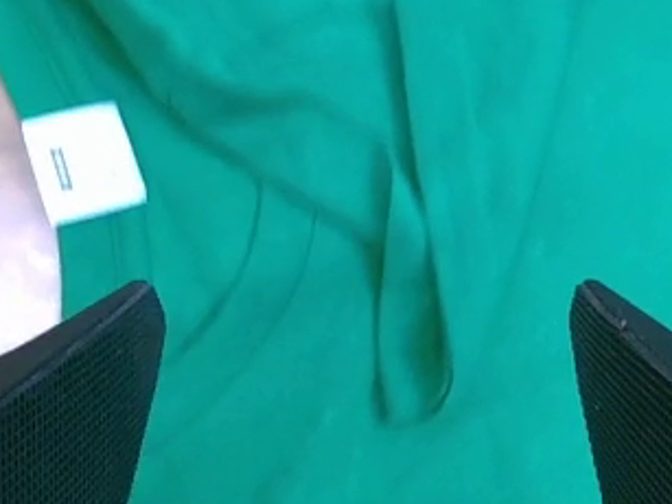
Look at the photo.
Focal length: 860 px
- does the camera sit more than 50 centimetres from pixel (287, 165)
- No
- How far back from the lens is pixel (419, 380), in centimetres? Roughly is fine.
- About 30 centimetres
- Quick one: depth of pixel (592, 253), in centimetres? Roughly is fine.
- About 32 centimetres
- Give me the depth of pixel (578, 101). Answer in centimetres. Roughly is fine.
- About 32 centimetres
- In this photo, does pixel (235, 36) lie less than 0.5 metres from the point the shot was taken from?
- Yes
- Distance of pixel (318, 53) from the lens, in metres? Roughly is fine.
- About 0.30 metres
